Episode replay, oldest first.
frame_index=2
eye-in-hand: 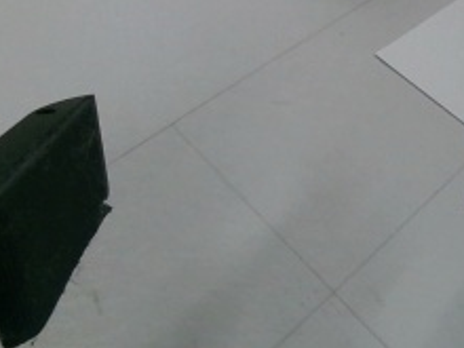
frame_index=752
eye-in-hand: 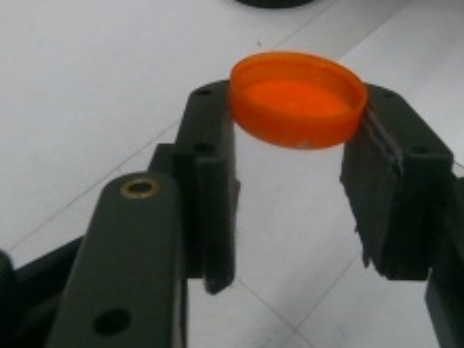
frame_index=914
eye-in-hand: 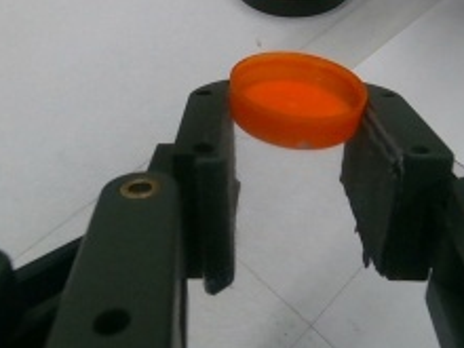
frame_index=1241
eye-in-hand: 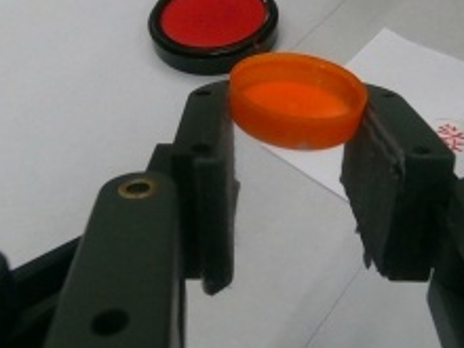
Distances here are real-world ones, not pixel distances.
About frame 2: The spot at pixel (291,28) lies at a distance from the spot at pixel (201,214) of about 11cm.
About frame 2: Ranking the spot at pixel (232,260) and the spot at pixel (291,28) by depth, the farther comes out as the spot at pixel (291,28).
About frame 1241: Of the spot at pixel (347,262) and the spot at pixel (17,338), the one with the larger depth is the spot at pixel (347,262).
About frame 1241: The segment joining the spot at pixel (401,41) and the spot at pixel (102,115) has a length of 16cm.
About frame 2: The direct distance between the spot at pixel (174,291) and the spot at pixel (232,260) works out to 2cm.
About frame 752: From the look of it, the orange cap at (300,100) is 11cm from the camera.
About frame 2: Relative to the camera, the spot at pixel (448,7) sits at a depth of 23cm.
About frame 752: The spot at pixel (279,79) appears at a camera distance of 12cm.
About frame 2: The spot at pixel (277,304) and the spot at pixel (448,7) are 18cm apart.
